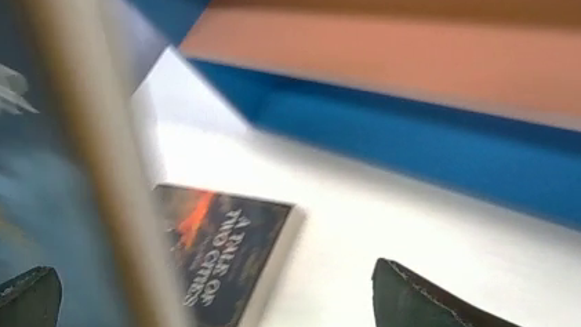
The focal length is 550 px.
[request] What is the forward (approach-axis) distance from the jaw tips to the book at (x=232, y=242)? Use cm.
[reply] 23.7 cm
